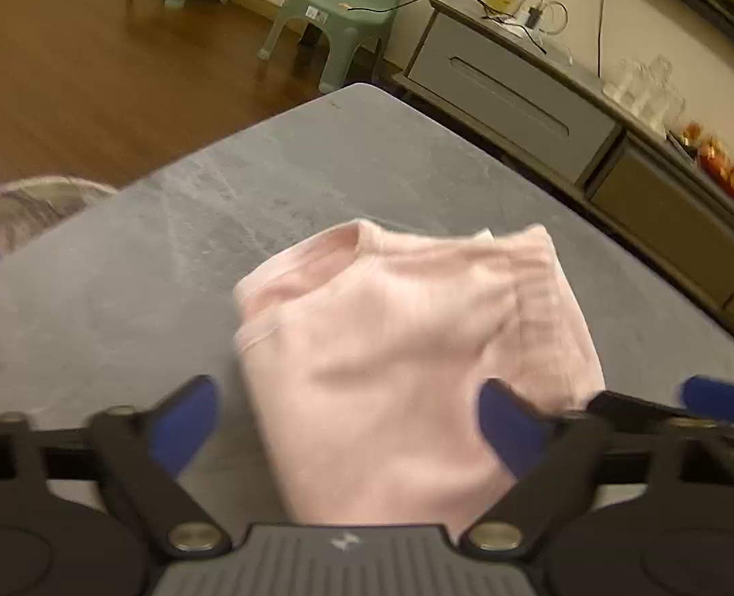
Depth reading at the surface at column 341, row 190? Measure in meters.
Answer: roughly 0.42 meters
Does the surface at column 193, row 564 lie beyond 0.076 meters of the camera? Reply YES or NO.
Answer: NO
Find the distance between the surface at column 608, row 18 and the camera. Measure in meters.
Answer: roughly 1.34 meters
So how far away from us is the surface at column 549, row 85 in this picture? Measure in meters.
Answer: roughly 1.27 meters
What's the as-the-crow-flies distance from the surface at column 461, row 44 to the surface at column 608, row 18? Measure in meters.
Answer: roughly 0.55 meters
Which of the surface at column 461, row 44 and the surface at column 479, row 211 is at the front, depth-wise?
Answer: the surface at column 479, row 211
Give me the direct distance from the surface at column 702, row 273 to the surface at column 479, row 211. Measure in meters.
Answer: roughly 1.21 meters
